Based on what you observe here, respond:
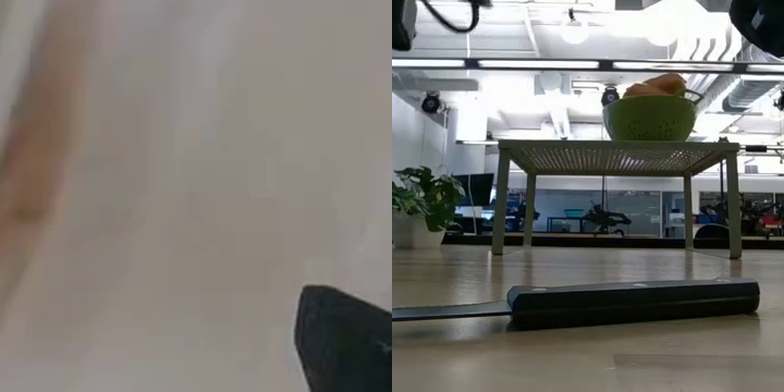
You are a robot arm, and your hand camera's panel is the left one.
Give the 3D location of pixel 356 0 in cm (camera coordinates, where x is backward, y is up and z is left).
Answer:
(-17.7, 4.6, -3.7)

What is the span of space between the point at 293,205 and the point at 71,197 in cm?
5.4

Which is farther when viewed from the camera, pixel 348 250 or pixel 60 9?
pixel 348 250

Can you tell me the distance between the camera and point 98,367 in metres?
0.169

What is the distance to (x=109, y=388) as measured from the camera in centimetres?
17.0

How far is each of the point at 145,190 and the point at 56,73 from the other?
35 mm

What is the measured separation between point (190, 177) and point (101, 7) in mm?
46

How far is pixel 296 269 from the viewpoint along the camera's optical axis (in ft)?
0.586

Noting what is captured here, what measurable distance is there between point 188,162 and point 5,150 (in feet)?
0.145

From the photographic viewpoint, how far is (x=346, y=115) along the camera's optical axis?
179 mm

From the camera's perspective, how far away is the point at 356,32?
17.8 centimetres

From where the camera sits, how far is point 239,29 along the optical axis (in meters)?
0.171

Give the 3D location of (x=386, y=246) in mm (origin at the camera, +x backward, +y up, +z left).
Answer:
(-183, -12, -45)

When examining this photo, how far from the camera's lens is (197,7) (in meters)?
0.168

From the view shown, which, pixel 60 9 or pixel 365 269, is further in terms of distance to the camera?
pixel 365 269

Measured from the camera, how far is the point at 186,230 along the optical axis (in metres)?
0.172

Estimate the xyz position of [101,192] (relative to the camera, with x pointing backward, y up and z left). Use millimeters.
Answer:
(-166, 1, 23)

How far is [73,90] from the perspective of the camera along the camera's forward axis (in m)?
0.163

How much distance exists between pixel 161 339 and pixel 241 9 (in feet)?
0.269

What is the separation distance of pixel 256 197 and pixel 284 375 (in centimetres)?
4.5
